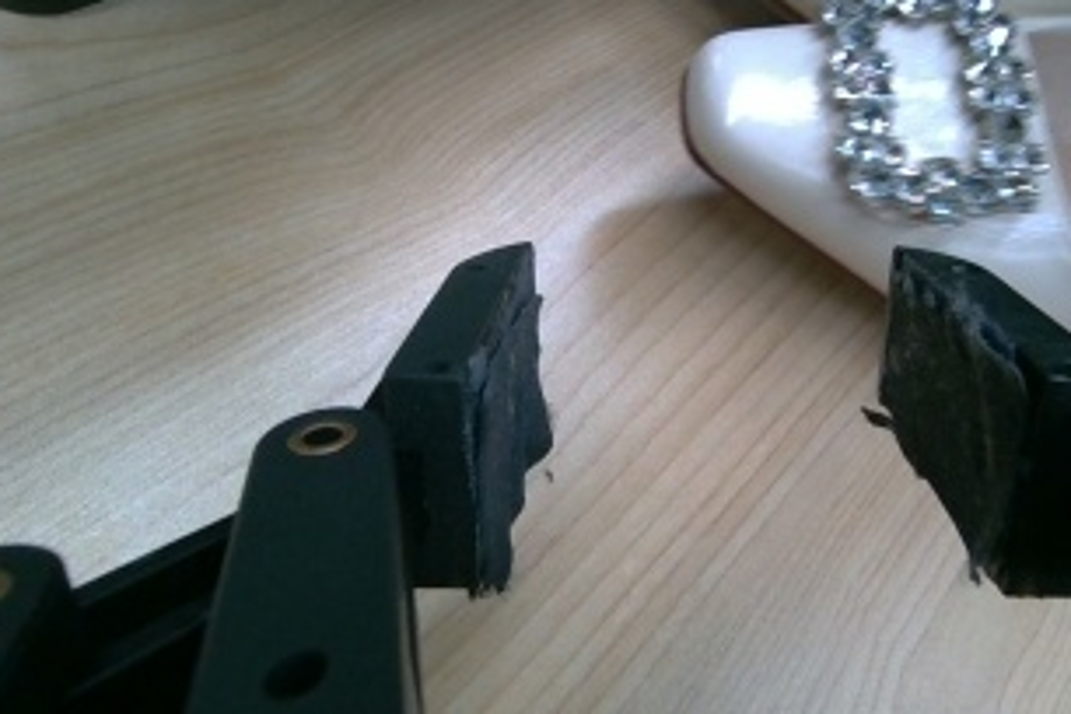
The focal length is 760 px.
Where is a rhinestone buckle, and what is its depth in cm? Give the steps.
Location: (943, 190)
Opposite edges: (836, 111), (1030, 84)
Size in pixels = sqrt((1030 - 836)^2 + (111 - 84)^2) = 196 px
True size ≈ 3.8 cm
Distance = focal length * true size / size in pixels = 760 * 3.8 / 196 = 14.7 cm
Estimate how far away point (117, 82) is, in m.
0.15
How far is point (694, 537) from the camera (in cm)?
15.2
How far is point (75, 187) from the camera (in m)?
0.14
